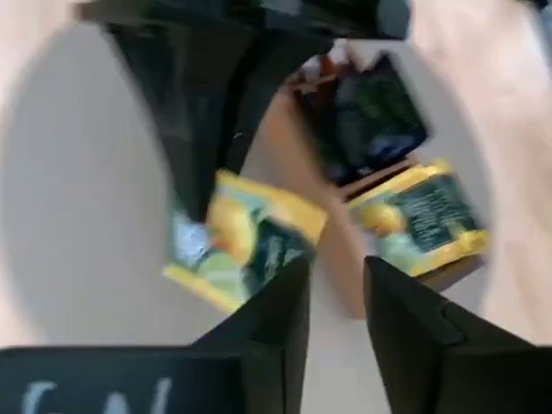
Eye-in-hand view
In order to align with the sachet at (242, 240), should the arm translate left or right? Left.
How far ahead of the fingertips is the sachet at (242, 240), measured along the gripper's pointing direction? 0.034 meters.
